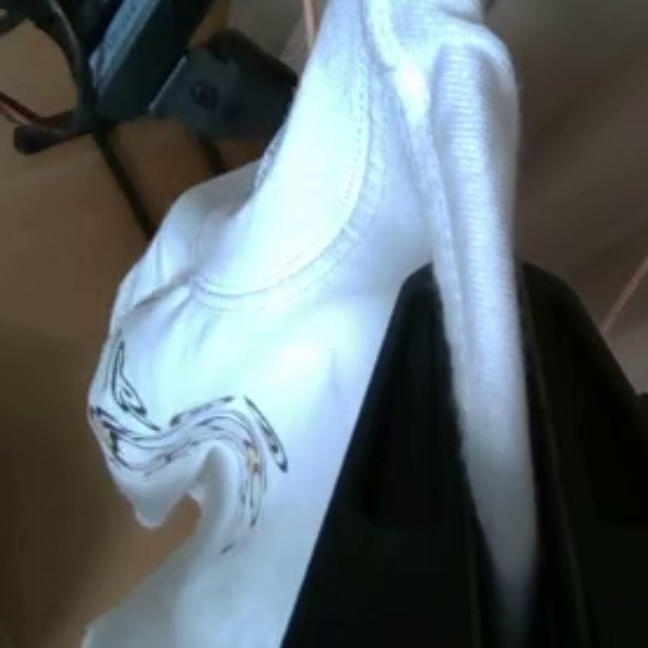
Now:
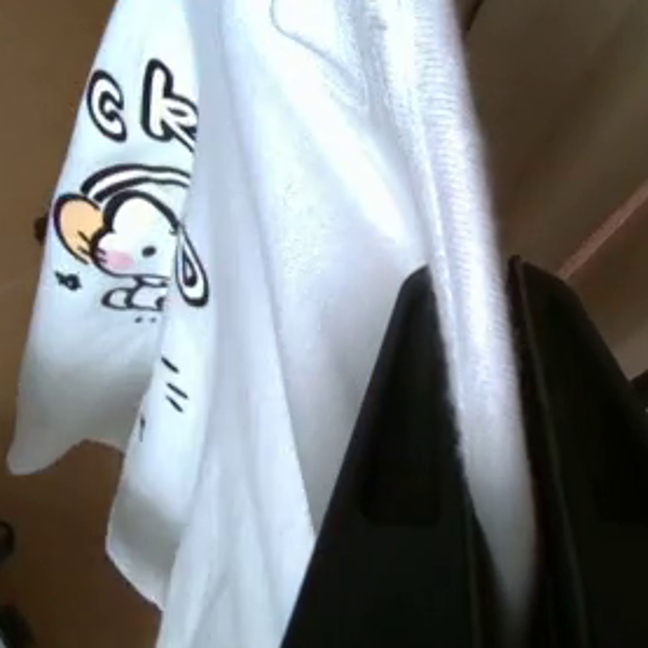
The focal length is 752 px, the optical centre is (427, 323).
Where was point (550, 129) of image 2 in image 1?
[553, 125]
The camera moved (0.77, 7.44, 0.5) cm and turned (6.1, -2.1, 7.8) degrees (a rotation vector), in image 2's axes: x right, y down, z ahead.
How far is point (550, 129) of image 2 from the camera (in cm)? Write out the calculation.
Same point in image 1: (553, 125)
Lens distortion: small
With the camera's turn undone = (553, 125) rotated by (-6.1, 2.1, -7.8) degrees = (556, 191)
Parallax in y = 191 - 129 = 62 px
Pixels from centre = 191 - 323 = -132 px
Depth = (focal length * move down - pixels from centre * move ahead) / parallax = (752 * 7.44 - (-132) * 0.5) / 62 = (5594.88 - (-66)) / 62 = 5660.88 / 62 = 91.3 cm
